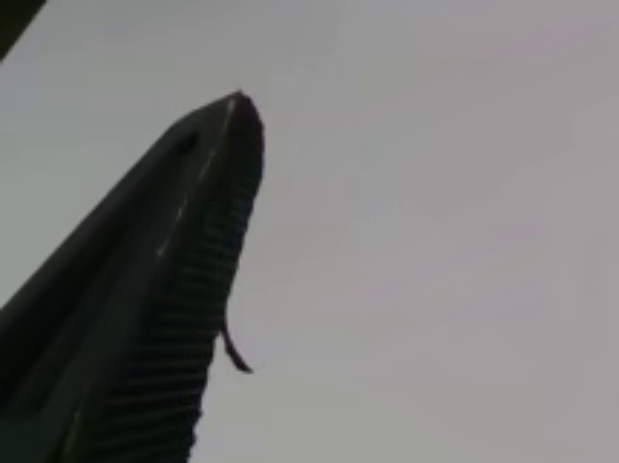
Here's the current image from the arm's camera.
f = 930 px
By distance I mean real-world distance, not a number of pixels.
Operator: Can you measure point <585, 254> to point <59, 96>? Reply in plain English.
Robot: 26.3 cm
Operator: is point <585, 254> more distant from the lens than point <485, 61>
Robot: No
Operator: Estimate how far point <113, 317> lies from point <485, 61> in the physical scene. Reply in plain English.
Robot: The distance is about 32.4 cm.
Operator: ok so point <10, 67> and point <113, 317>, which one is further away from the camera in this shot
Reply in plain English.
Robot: Looks like point <10, 67>.
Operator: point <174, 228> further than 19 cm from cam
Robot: No
